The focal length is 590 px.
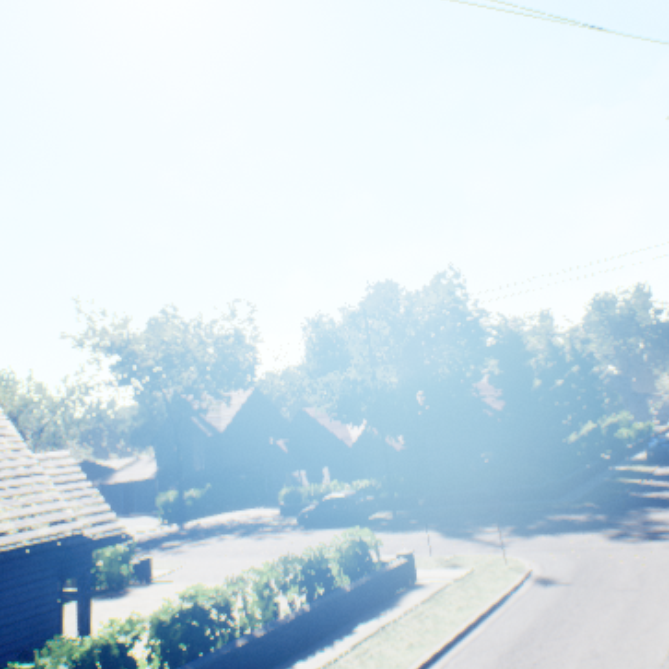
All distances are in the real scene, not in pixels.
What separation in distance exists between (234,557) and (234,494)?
29.6m

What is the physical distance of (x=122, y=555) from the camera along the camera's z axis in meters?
26.8

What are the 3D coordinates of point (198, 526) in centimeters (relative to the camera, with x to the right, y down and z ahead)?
(-976, 1346, 4541)

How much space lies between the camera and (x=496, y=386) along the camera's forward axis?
37.4 meters

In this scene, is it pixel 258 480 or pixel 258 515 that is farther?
pixel 258 480

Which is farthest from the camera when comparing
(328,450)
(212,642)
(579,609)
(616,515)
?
(328,450)

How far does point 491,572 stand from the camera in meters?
19.6

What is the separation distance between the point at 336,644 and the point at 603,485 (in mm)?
24893

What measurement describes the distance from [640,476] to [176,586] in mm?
26958

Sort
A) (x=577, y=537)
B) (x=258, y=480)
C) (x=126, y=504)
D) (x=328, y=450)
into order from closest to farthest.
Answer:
(x=577, y=537) < (x=328, y=450) < (x=258, y=480) < (x=126, y=504)

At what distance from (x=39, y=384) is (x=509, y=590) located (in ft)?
225

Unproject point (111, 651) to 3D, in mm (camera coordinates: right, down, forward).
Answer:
(-4104, 5747, 12044)

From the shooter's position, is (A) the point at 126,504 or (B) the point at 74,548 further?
(A) the point at 126,504

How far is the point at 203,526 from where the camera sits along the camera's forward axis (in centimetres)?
4487

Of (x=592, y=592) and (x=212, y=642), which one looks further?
(x=592, y=592)

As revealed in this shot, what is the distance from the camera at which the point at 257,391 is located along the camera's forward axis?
66.6 m

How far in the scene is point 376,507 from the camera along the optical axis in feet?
118

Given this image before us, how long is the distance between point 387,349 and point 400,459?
12327mm

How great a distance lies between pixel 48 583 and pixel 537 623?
11.0 m

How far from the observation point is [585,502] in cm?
3006

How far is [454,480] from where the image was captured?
120 feet

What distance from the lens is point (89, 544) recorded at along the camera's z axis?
14.8 metres

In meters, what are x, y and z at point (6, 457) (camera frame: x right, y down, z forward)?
(-8.14, 2.95, 15.51)
